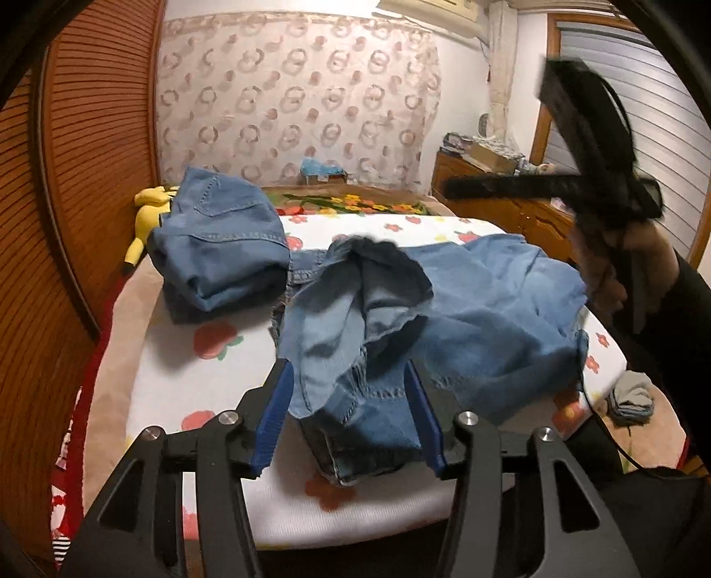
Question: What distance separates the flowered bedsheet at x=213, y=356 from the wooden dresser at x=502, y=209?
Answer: Around 73.7 inches

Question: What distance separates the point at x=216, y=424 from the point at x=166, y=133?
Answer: Around 93.7 inches

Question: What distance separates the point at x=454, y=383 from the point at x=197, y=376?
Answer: Around 8.4 inches

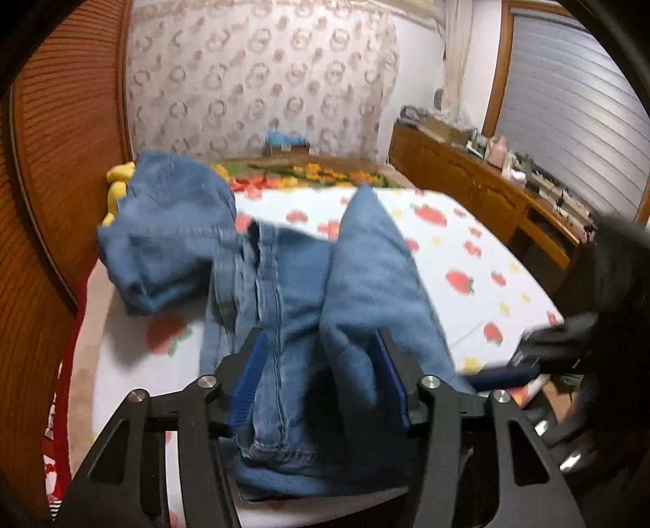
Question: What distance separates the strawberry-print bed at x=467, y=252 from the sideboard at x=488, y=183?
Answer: Around 50.8 inches

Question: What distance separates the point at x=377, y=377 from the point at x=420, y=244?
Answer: Around 12.6 inches

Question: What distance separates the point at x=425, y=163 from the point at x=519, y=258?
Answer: Around 40.9 inches

